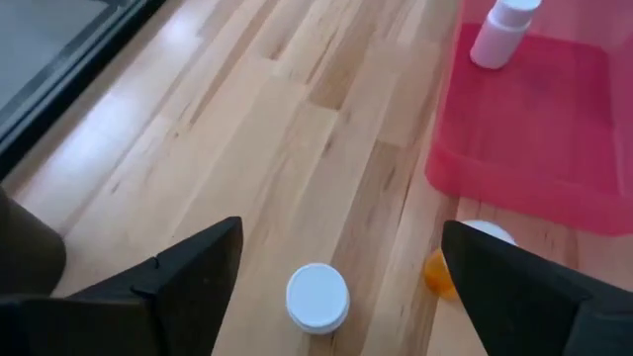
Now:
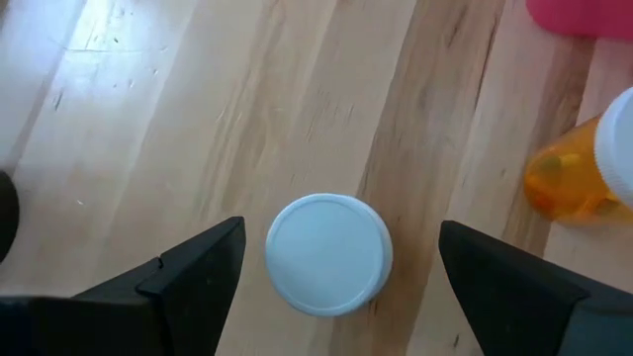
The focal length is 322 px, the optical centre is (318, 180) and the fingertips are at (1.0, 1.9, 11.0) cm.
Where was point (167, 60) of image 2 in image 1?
[204, 172]
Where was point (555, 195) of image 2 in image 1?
[439, 280]
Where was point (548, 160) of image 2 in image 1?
[437, 260]
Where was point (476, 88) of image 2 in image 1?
[399, 216]
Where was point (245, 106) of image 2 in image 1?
[258, 206]
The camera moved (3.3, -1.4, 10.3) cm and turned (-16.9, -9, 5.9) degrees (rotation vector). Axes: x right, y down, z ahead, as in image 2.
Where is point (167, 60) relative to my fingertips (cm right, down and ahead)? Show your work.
In image 1: (204, 172)
Lens distortion: small
With the camera's turn undone = (204, 172) rotated by (16.9, 9, -5.9) degrees = (250, 85)
Shift in x = 250 − 167 = 83 px
Pixels from centre = 250 − 318 = -68 px
Depth = (focal length × move right − pixels from centre × move ahead) / shift = (322 × 3.3 − (-68) × 10.3) / 83 = (1062.6 − (-700.4)) / 83 = 1763 / 83 = 21.2 cm
Right of the camera ≈ -10.1 cm
Down from the camera ≈ -8.0 cm
Offset = (right, down, depth) − fingertips = (-10.1, -8.0, 21.2) − (1.0, 1.9, 11.0) = (-11.1, -9.9, 10.2) cm
Between the fingers? no
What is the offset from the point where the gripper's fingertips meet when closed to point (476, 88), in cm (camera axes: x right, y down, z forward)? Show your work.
In image 1: (399, 216)
Lens distortion: small, but there's too little parallax to triangulate reliably
Depth by eye ≈ 16.3 cm
Right of the camera = (x − centre x) × depth / focal length = (476 − 318) × 16.3 / 322 = 8.0 cm
Down from the camera = (y − centre y) × depth / focal length = (88 − 180) × 16.3 / 322 = -4.7 cm
Offset = (right, down, depth) − fingertips = (8.0, -4.7, 16.3) − (1.0, 1.9, 11.0) = (7.0, -6.6, 5.3) cm
Between the fingers? no
